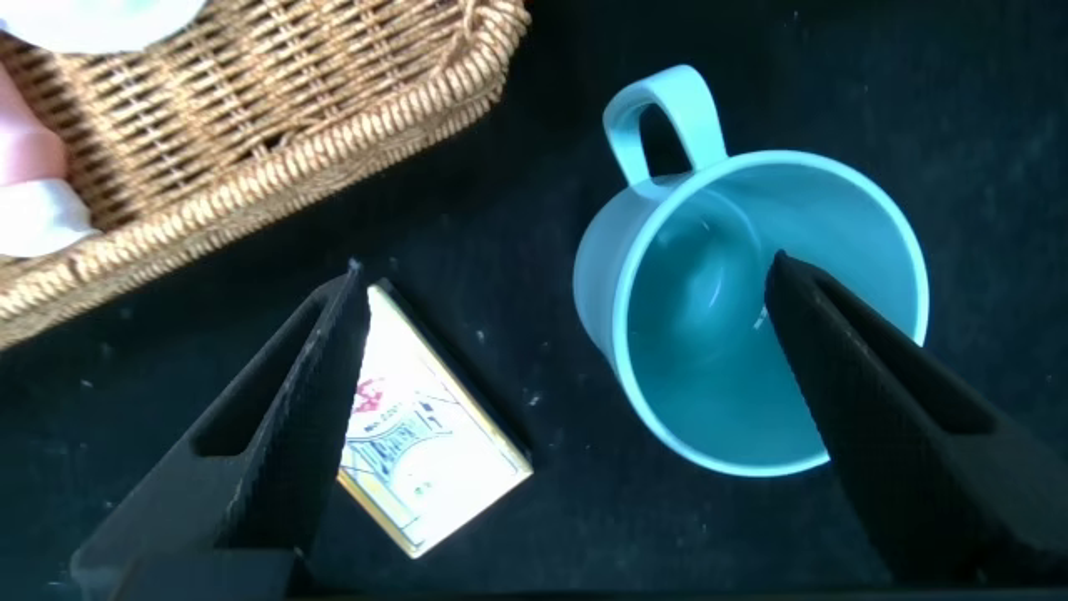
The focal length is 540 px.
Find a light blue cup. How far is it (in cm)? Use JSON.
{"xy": [685, 239], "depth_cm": 21.0}
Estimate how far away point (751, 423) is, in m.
0.153
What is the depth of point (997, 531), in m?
0.062
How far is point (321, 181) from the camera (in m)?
0.166
